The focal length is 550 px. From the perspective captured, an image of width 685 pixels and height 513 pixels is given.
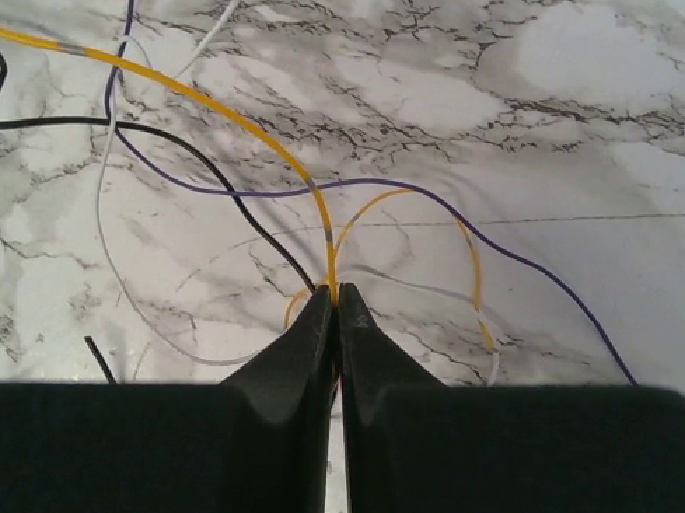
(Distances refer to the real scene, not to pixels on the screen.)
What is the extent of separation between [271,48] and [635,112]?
159 mm

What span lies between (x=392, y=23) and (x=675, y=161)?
0.131m

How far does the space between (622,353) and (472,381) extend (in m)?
0.059

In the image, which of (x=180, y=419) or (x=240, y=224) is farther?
(x=240, y=224)

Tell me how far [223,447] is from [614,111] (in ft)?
0.768

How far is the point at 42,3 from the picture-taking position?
0.268 metres

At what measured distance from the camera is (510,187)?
8.90 inches

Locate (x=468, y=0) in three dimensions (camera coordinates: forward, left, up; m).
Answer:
(0.234, -0.055, 0.112)

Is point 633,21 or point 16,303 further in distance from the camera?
point 16,303

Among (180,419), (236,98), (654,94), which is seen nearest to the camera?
(180,419)

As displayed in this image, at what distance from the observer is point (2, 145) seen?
0.870ft

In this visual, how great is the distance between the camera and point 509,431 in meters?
0.032

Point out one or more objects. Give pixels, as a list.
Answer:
- wires (201, 97)

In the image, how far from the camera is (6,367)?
256mm

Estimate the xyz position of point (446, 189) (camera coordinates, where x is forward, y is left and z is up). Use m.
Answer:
(0.230, -0.043, 0.028)

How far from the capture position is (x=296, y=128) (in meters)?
0.242

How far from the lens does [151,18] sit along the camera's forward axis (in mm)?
257

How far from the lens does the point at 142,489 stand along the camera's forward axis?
0.031 metres
